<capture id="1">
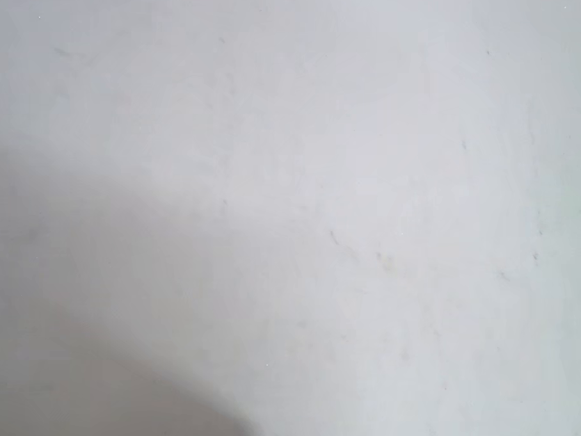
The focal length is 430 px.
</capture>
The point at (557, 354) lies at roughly 0.178 metres from the camera.
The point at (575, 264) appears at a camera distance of 0.205 metres.
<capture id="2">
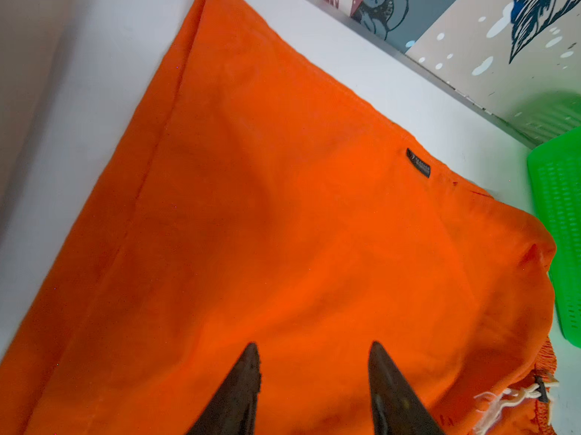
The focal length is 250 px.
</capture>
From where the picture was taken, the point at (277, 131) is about 0.174 metres away.
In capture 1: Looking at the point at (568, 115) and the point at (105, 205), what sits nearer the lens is the point at (105, 205).
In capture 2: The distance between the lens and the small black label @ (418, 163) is 0.245 metres.
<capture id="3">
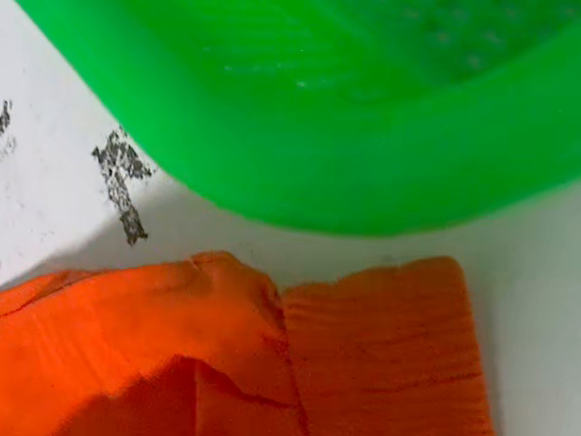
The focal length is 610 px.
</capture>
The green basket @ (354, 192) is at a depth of 0.093 metres.
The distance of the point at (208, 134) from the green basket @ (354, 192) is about 0.027 metres.
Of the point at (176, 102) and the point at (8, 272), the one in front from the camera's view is the point at (176, 102).
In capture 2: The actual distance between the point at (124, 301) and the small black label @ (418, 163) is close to 0.256 metres.
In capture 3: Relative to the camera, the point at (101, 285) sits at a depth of 0.218 metres.
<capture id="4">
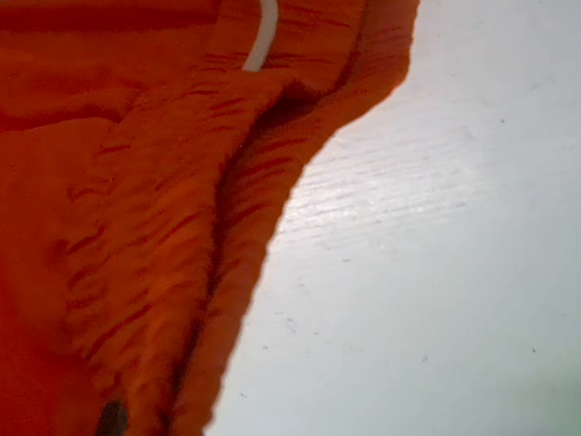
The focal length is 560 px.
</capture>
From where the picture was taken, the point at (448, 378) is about 0.266 metres away.
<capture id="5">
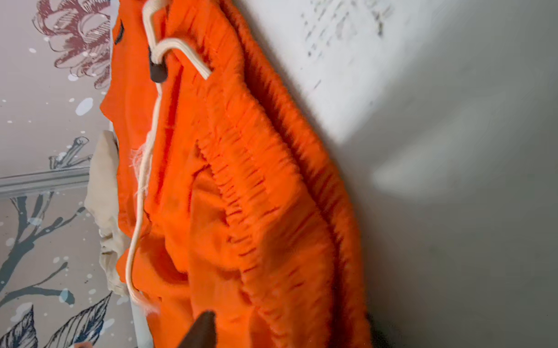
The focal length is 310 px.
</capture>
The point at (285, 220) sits 0.094 metres from the camera.
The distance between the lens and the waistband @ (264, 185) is 0.102 metres.
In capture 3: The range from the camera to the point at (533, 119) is 0.082 metres.
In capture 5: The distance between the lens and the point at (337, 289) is 0.091 metres.
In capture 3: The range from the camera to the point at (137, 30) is 0.117 metres.
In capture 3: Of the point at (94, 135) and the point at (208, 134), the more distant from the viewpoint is the point at (94, 135).
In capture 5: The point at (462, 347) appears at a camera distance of 0.072 metres.
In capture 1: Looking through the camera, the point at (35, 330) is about 0.079 metres away.
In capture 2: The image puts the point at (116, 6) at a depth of 0.146 metres.
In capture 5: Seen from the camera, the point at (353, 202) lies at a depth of 0.094 metres.
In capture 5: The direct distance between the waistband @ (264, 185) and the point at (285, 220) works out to 0.014 metres.
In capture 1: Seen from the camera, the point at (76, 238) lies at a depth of 0.088 metres.
